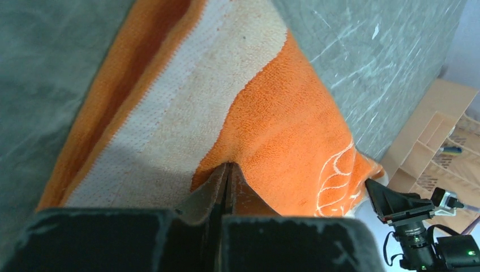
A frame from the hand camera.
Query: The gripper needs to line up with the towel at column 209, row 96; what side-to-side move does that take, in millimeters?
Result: left 8
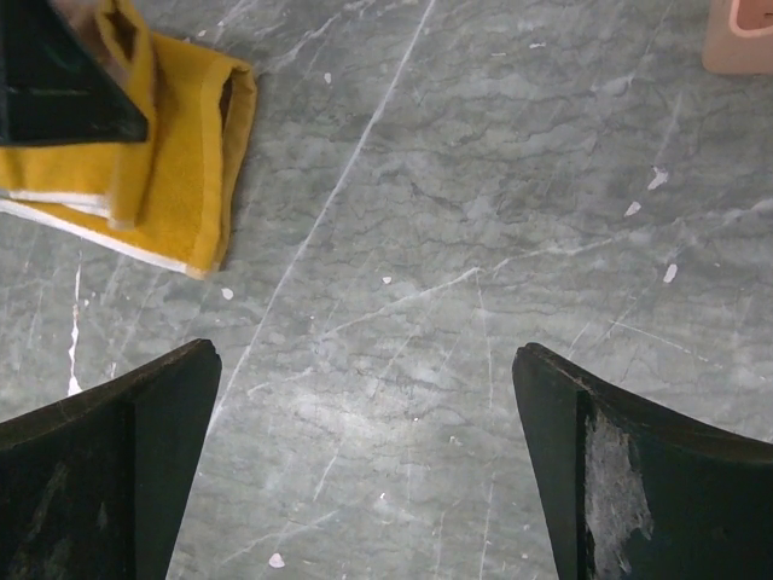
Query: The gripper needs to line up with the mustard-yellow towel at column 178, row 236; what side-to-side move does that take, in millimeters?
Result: left 109
